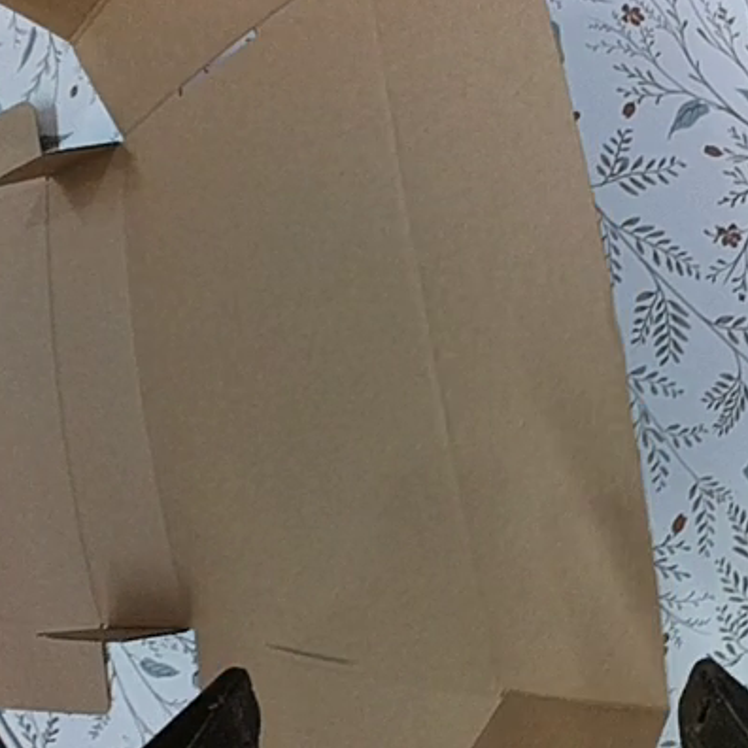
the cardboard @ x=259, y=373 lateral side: left
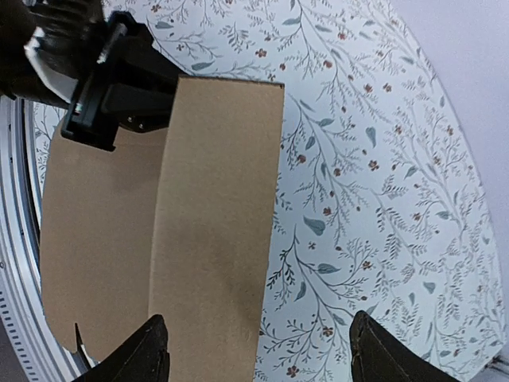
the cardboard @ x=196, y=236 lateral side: left
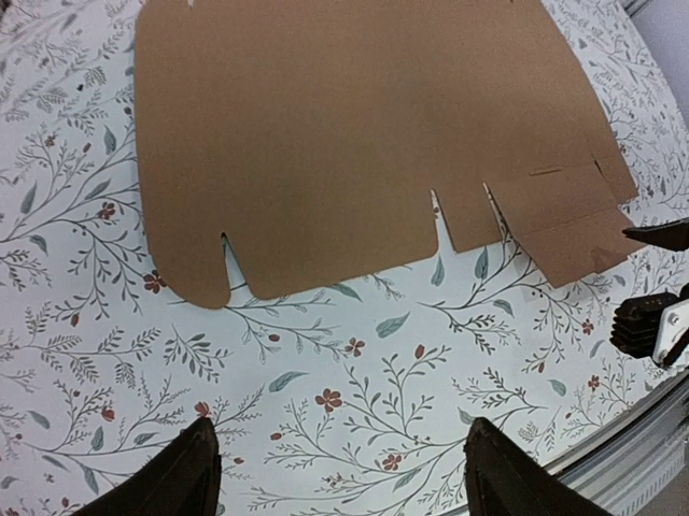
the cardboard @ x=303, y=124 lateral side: left
